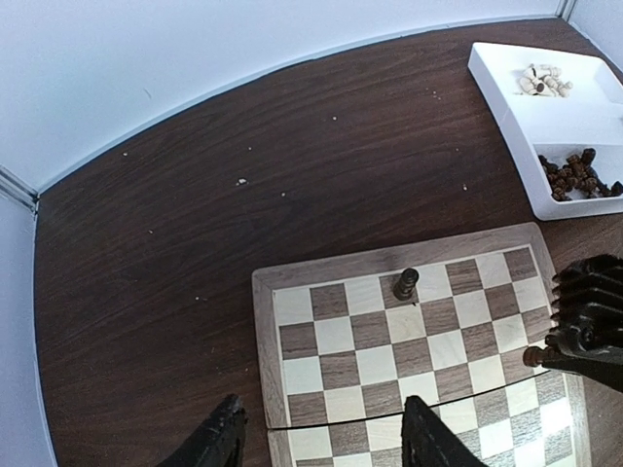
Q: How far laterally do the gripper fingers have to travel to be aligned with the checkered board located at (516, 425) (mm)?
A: It comes to 165 millimetres right.
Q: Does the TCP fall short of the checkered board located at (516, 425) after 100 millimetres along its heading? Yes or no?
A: No
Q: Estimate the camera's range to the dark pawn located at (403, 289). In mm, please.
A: About 254 millimetres from the camera.
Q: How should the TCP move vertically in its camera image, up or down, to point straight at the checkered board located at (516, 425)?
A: Shift down.
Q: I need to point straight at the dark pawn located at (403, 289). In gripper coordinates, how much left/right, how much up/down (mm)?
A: Go 63 millimetres right and 52 millimetres down.
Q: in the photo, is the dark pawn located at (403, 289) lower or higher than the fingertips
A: In the photo, the dark pawn located at (403, 289) appears higher than the fingertips.
